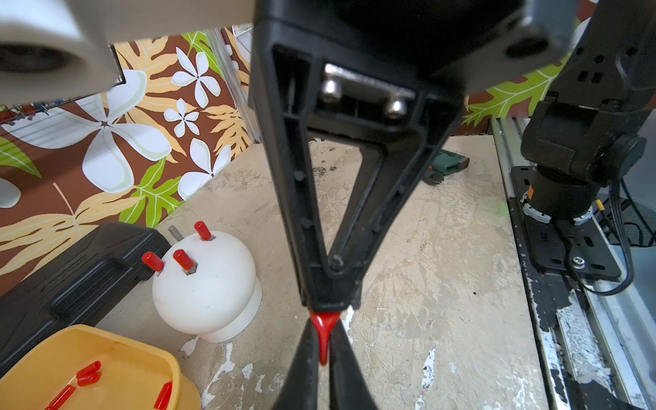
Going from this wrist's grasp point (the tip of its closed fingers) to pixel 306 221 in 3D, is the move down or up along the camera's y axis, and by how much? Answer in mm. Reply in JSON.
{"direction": "up", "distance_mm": 44}

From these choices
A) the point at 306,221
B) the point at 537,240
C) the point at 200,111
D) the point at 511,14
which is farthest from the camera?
the point at 200,111

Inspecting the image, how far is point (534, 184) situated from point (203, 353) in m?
0.481

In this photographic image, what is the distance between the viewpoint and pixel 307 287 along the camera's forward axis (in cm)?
7.9

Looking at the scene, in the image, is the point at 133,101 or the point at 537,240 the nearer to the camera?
the point at 537,240

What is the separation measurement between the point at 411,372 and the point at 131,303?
43.9 cm

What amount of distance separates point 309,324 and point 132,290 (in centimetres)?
48.0

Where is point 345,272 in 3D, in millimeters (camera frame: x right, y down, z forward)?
(7, 24, 81)

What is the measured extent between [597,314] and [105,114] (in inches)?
32.97

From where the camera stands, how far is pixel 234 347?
0.289 metres

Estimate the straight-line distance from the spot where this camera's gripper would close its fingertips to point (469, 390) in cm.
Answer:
20.9

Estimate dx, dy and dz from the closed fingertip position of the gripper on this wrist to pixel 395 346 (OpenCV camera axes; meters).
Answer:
(0.076, 0.099, 0.155)

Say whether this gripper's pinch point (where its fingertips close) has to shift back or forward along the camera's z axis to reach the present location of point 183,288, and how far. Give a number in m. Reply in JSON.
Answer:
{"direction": "forward", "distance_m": 0.149}

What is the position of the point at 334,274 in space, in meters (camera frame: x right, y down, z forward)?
(0.003, 0.024, 0.080)

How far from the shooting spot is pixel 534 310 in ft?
0.803

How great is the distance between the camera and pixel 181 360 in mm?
293

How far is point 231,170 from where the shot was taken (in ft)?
2.263

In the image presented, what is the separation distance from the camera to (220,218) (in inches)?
20.11

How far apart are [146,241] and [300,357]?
0.460m

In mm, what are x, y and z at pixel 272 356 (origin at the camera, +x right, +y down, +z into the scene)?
(-63, 171, 271)

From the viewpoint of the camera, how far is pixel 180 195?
0.647 metres

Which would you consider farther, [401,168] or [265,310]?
[265,310]

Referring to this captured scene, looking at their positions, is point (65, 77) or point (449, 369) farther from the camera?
point (449, 369)

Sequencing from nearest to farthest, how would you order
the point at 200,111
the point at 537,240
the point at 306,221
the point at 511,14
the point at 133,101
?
the point at 511,14
the point at 306,221
the point at 537,240
the point at 133,101
the point at 200,111

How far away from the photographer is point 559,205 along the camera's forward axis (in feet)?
0.940

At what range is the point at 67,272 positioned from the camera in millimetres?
382

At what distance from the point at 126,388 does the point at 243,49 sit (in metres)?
0.770
